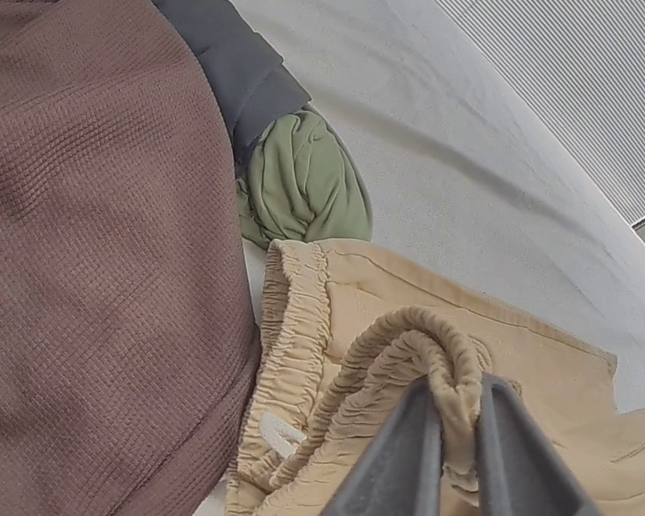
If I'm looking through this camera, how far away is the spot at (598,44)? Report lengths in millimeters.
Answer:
Approximately 840 mm.
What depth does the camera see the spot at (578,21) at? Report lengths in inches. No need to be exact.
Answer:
It's about 32 in away.
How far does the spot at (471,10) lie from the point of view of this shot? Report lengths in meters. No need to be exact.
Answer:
The spot at (471,10) sits about 0.94 m away.
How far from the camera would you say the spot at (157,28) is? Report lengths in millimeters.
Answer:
Close to 203 mm.
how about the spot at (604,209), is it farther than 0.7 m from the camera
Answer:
yes
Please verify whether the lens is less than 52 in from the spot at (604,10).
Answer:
yes
